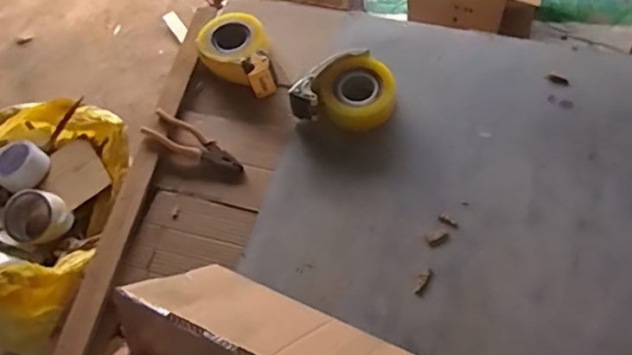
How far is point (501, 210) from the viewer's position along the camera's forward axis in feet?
2.782

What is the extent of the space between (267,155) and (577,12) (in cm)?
157.5

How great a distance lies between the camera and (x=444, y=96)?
989mm

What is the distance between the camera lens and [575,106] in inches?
36.52

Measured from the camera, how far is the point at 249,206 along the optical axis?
0.926m

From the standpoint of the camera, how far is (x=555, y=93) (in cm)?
95.4

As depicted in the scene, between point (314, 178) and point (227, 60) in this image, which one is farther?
point (227, 60)

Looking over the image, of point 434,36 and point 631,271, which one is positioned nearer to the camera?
point 631,271

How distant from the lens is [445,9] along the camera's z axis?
188.5cm

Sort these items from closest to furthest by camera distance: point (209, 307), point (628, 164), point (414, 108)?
1. point (209, 307)
2. point (628, 164)
3. point (414, 108)

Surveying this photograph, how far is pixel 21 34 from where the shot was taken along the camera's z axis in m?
2.422

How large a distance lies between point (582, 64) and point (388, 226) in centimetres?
46.6

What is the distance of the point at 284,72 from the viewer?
112.2 cm

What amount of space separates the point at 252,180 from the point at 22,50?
1.830 metres

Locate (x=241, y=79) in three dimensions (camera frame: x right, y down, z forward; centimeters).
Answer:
(-13.1, -17.7, 104.2)

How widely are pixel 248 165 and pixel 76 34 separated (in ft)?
6.134

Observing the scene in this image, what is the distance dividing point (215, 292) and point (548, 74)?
0.681m

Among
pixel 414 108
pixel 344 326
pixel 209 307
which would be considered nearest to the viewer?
pixel 209 307

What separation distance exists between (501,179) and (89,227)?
0.708 m

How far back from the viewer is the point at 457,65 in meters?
1.026

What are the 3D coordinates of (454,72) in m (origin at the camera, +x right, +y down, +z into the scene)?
(0.256, -0.193, 1.019)

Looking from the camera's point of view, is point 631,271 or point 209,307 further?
point 631,271

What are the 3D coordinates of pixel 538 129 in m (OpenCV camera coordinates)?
(0.378, -0.082, 0.920)
